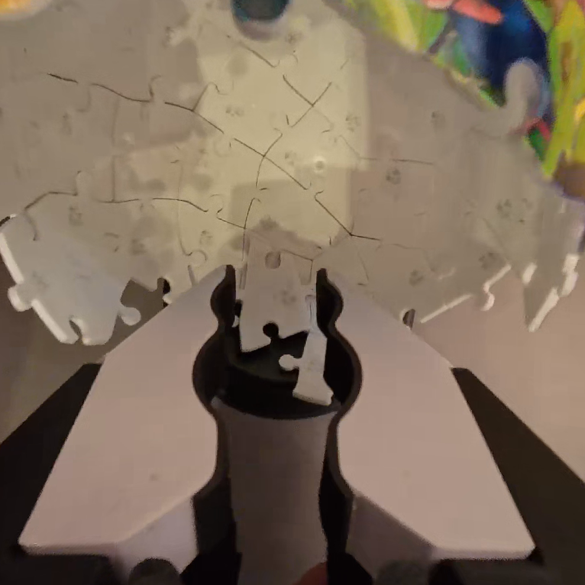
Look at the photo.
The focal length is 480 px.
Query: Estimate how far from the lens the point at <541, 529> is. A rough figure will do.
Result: About 0.06 m from the camera.
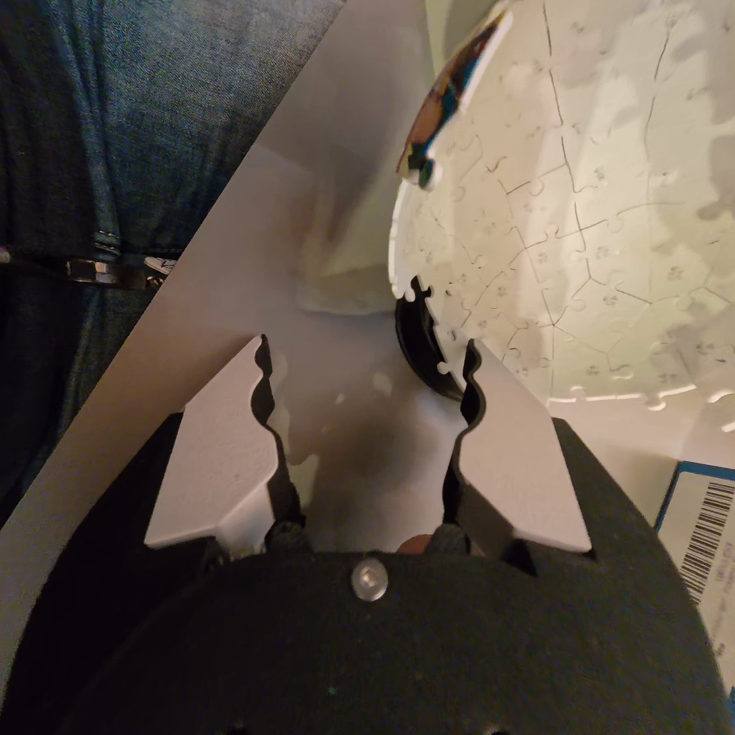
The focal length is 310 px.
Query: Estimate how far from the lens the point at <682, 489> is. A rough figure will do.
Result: About 0.16 m from the camera.
